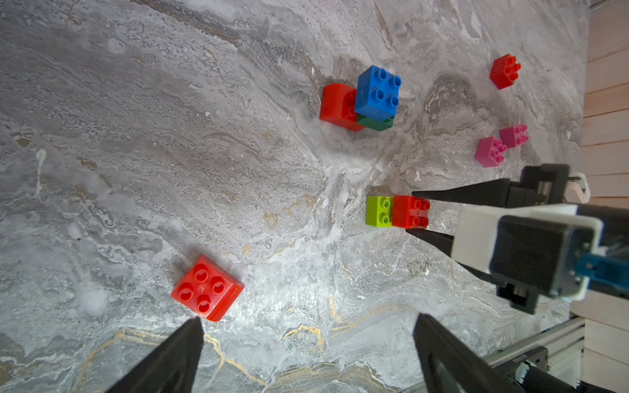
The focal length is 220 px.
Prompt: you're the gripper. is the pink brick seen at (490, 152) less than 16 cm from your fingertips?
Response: No

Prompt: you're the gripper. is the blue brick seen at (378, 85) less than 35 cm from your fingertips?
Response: Yes

